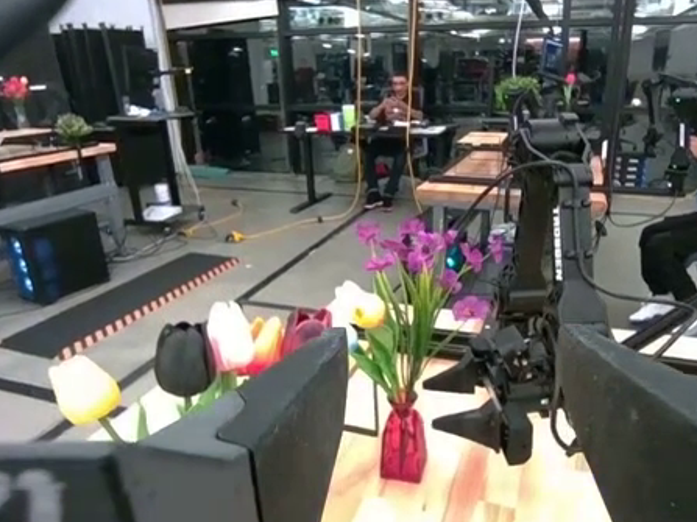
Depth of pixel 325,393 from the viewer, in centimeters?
8.7
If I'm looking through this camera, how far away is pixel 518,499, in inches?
22.8
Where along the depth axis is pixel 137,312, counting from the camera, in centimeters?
305.8
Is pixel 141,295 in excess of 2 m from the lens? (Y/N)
Y
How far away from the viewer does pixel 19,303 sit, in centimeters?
325.2
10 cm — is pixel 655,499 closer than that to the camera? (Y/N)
Y
